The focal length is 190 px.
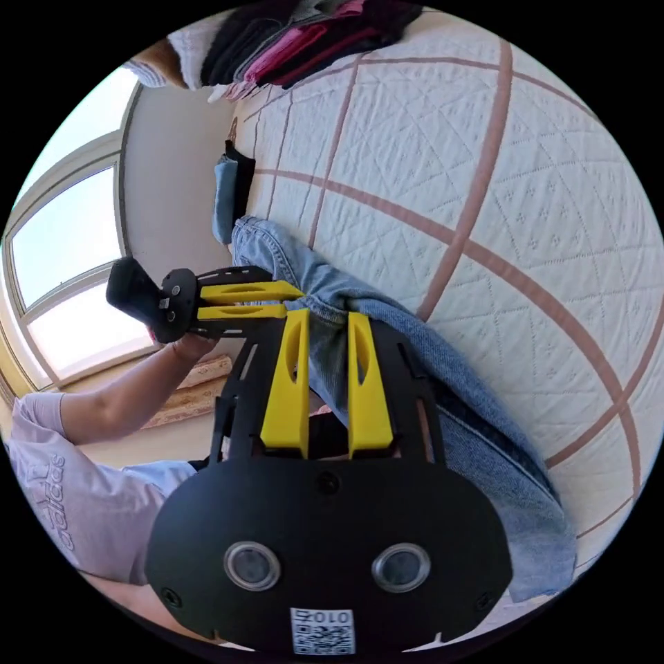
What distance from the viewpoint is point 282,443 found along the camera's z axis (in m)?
0.06

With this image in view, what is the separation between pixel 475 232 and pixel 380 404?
0.584 ft

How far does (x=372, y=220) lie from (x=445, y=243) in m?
0.10

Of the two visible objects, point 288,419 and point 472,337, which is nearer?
point 288,419

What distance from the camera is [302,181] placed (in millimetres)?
301

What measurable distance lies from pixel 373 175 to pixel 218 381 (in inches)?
69.56

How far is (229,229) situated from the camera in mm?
576

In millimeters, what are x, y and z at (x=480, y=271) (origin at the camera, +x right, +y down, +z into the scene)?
(136, -62, 140)

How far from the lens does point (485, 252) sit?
13.1 centimetres

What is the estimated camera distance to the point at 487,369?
15.2cm

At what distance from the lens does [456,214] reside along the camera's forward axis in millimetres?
139

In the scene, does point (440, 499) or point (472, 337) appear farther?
point (472, 337)

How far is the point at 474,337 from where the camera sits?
0.16m

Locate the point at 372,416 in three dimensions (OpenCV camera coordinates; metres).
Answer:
(0.015, 0.028, 0.068)

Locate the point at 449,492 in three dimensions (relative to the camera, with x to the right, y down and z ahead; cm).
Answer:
(3.5, 4.5, 4.0)

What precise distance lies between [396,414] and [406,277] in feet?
0.58

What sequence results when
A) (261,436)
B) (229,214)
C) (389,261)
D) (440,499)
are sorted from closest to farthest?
(440,499) < (261,436) < (389,261) < (229,214)

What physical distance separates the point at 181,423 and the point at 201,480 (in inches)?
76.42

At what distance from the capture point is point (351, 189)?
225 millimetres

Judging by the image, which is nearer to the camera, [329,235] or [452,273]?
[452,273]

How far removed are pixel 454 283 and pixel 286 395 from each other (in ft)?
0.60

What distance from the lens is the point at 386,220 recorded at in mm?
202

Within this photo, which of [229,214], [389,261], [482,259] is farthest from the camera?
[229,214]
